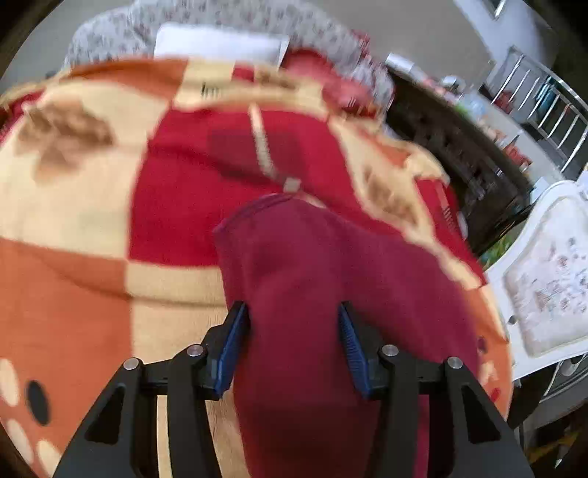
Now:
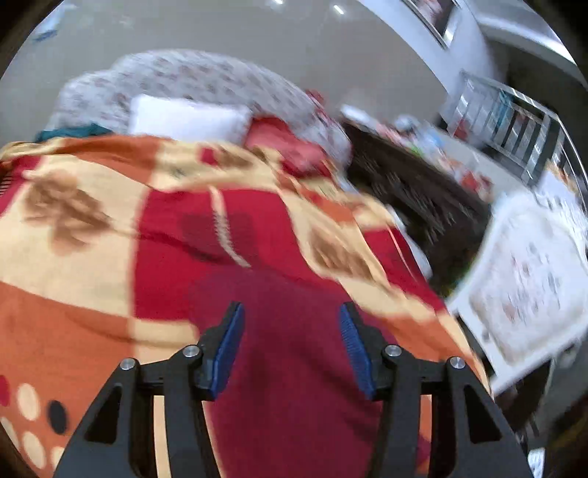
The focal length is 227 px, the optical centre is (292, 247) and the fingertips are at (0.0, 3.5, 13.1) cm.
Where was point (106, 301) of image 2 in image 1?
[98, 240]
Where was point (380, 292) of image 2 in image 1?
[429, 245]
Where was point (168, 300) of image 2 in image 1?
[181, 237]
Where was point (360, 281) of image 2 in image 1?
[410, 229]
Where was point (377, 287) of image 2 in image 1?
[426, 239]
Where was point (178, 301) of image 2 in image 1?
[194, 239]
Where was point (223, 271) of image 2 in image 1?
[258, 197]
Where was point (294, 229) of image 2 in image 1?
[346, 159]
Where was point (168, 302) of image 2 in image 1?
[184, 240]
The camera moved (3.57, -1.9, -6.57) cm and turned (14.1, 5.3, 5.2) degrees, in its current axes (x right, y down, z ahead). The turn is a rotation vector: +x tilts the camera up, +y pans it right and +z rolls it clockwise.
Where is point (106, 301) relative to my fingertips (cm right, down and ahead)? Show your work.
In image 1: (98, 240)
Lens distortion: too large to triangulate
Estimated depth ≈ 15.4 cm
Right of the camera ≈ -17.4 cm
Down from the camera ≈ 5.0 cm
Offset = (right, down, depth) − fingertips = (-17.4, 5.0, 15.4) − (0.0, 3.5, 13.1) = (-17.4, 1.5, 2.3) cm
Is that point where the fingertips would close? no
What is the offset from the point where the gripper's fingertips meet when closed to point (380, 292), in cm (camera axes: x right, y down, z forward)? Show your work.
In image 1: (429, 245)
Lens distortion: too large to triangulate
Estimated depth ≈ 34.3 cm
Right of the camera ≈ 14.2 cm
Down from the camera ≈ 7.2 cm
Offset = (right, down, depth) − fingertips = (14.2, 7.2, 34.3) − (0.0, 3.5, 13.1) = (14.2, 3.7, 21.2) cm
Is that point where the fingertips would close? no
